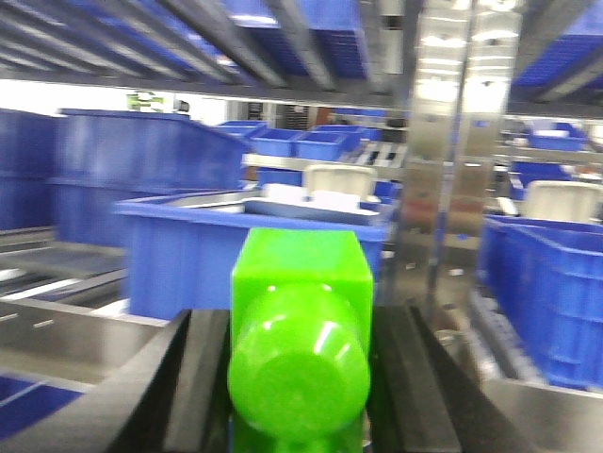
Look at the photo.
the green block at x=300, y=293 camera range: 3.8 inches
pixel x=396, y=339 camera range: 4.1 inches
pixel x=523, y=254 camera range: 29.6 inches
